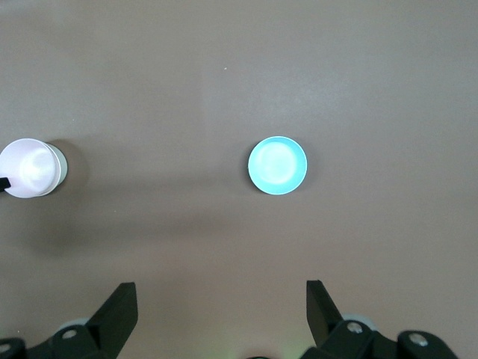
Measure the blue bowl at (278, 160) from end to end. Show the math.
Real size ≈ 12.5 cm
Endpoints: (277, 136), (277, 194)
Size in pixels = 194 - 136 = 58 px
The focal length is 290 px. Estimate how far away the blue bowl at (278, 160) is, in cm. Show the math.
Depth = focal length * real size / size in pixels = 290 * 12.5 / 58 = 62.5 cm
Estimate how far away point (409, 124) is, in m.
0.62
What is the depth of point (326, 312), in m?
0.12
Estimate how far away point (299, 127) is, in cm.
62.5
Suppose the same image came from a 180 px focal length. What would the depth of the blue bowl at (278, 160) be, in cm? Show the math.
Depth = focal length * real size / size in pixels = 180 * 12.5 / 58 = 38.8 cm
